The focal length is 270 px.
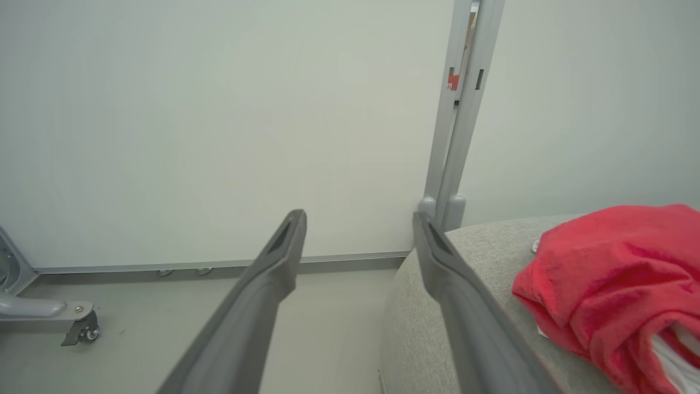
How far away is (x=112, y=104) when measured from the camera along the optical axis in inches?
17.52

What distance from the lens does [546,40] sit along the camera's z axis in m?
0.46

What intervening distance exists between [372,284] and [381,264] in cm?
7.7

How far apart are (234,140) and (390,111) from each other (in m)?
0.30

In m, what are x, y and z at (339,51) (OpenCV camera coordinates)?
(-0.017, -0.242, 0.444)

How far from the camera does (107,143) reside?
0.48 meters

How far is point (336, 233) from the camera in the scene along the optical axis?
24.74 inches

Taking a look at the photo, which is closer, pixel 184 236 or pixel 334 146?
pixel 334 146

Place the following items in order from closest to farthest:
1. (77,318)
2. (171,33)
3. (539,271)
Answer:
(539,271)
(171,33)
(77,318)

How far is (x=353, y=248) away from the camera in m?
0.66

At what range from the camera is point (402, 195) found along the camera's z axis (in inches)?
23.33

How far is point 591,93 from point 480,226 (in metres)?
0.42

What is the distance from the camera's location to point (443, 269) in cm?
8.0

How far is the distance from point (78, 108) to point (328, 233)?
521mm

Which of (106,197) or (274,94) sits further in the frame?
(106,197)

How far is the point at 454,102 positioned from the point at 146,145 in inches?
23.14

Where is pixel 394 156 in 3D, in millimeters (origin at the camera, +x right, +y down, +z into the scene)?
(90, -81, 546)

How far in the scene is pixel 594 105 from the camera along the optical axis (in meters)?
0.52

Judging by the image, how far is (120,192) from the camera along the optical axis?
52.5 centimetres

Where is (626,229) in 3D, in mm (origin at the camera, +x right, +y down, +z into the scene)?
(183, 22, 169)

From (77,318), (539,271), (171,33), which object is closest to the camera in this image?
(539,271)

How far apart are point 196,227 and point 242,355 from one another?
612 millimetres

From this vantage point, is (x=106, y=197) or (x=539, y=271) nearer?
(x=539, y=271)
